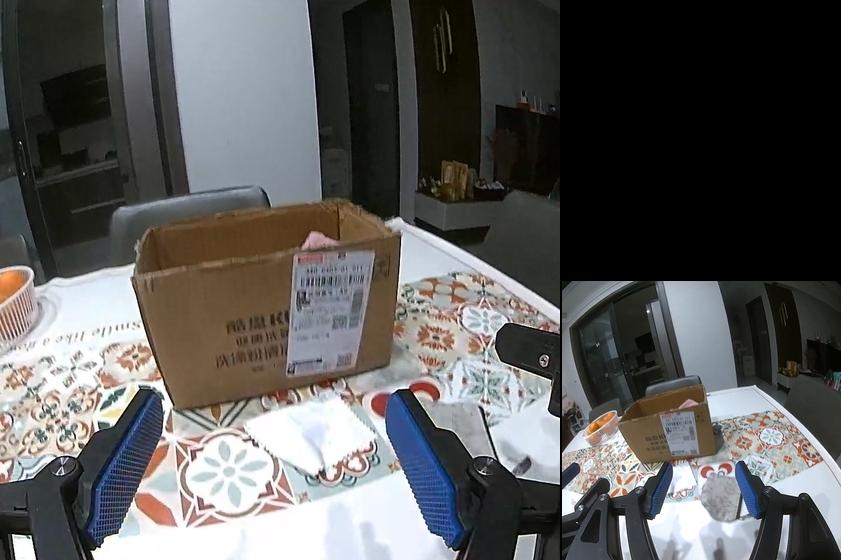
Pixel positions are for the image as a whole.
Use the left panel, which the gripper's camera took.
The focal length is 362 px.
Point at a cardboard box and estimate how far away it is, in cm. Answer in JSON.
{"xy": [253, 305], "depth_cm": 30.4}
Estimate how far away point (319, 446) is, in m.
0.295
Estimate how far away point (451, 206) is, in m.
2.224
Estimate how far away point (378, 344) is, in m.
0.359
